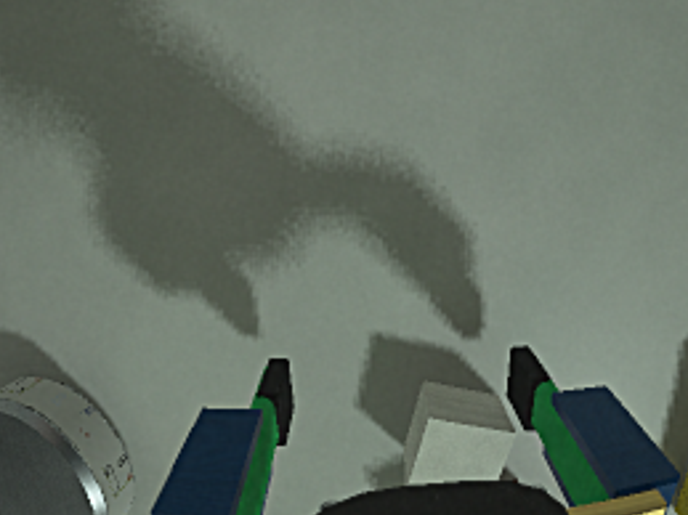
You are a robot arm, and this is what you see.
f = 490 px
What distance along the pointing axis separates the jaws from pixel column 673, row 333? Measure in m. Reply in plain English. The forward offset of pixel column 673, row 333 from the gripper's fingertips along the gripper's axis is 0.018 m.
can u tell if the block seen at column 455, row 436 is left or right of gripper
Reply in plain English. With respect to the fingers, the block seen at column 455, row 436 is located on the right.
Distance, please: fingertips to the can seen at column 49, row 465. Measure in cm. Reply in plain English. The separation between the fingertips and the can seen at column 49, row 465 measures 14.7 cm.
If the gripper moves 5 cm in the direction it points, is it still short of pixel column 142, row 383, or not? No
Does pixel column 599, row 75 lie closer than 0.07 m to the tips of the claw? No
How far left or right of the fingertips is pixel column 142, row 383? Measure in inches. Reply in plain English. The horizontal offset in the image from the tool tip to pixel column 142, row 383 is 4.1 in to the left.
